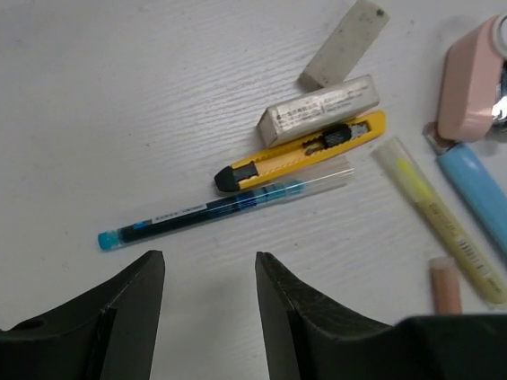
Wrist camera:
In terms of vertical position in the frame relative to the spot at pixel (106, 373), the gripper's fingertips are further up.
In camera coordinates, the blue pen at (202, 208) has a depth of 18.5 cm.
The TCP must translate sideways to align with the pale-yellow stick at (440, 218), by 12.8 cm right.
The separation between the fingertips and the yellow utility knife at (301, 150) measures 8.6 cm.
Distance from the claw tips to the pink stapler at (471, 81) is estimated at 16.4 cm.
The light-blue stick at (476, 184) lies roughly 16.1 cm from the fingertips.
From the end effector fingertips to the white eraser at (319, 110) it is 8.9 cm.
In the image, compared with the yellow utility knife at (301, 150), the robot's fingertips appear lower.
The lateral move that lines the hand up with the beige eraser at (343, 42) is 7.1 cm right.
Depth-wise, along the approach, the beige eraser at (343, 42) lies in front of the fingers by 11.0 cm.
